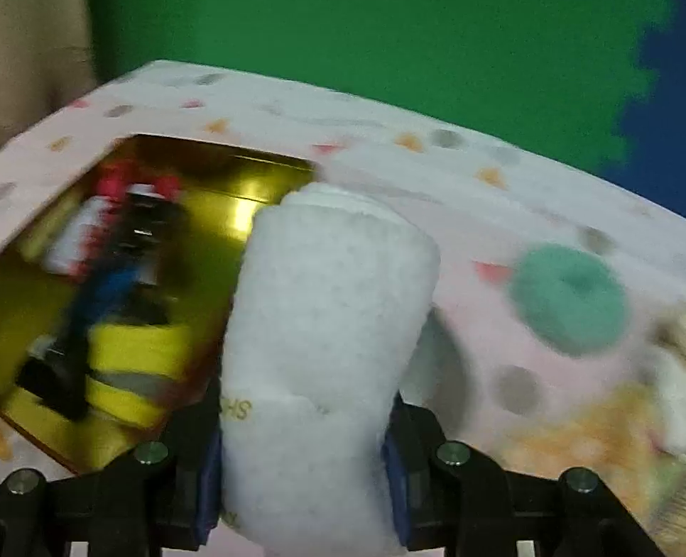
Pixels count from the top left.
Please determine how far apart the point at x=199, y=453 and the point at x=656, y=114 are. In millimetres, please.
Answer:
The distance is about 442 mm.
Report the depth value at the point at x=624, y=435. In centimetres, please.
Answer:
I'd say 17.7 cm.
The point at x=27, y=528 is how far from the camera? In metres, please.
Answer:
The camera is 0.050 m from the point at x=27, y=528.
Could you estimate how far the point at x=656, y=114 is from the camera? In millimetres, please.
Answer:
Looks like 312 mm.
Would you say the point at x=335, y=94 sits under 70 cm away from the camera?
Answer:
yes
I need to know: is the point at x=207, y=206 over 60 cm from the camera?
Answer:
no
